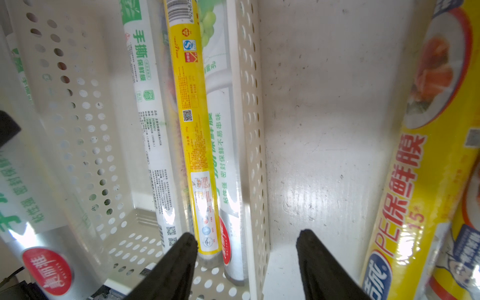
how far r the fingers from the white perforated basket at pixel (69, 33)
30.8 centimeters away.
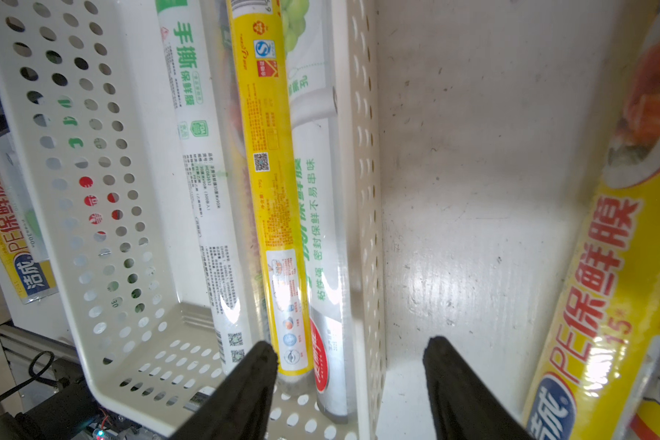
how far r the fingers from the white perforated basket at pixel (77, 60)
29.7 centimeters away.
